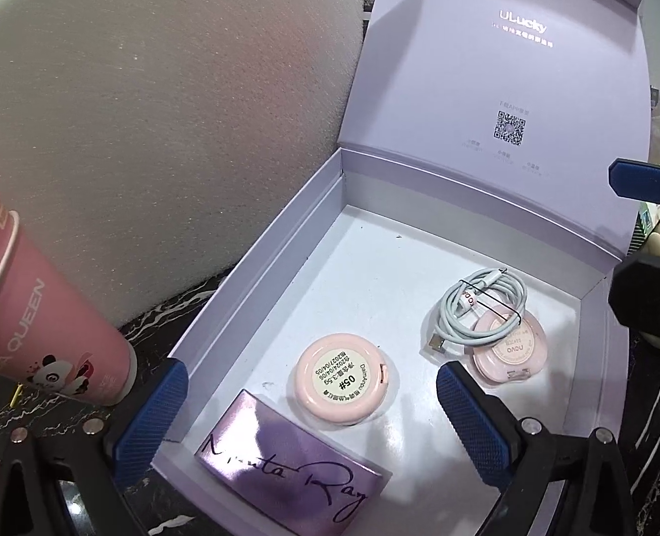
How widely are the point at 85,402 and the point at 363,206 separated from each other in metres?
0.254

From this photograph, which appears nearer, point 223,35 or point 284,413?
point 223,35

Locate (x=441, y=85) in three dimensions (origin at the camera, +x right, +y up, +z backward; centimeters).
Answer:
(7.6, 12.0, -16.4)

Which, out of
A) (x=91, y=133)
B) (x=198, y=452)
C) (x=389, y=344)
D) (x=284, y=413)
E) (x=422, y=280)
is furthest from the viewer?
(x=422, y=280)

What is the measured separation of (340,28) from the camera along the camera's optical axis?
152mm

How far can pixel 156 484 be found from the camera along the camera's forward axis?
0.133 metres

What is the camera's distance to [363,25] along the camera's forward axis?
0.572 feet

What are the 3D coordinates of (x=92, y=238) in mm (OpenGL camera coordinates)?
(-143, 19, -143)

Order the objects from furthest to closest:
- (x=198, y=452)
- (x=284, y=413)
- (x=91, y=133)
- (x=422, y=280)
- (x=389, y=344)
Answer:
(x=422, y=280)
(x=389, y=344)
(x=284, y=413)
(x=198, y=452)
(x=91, y=133)

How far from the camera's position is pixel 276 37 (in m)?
0.133

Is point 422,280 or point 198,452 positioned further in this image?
point 422,280

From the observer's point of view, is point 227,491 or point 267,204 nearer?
point 227,491

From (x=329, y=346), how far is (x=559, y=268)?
6.79 inches

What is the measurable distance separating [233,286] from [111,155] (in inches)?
3.95

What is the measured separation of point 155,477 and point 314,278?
0.177 metres

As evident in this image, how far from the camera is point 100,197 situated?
13.2 cm

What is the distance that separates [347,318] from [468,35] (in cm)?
21.4

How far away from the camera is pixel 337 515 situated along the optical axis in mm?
112

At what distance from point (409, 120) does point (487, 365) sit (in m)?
0.161

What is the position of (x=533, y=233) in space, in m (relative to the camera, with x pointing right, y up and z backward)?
(0.137, 0.023, -0.170)

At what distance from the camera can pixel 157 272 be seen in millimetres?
190

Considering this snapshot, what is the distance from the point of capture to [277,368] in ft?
0.576

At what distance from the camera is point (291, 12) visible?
126mm
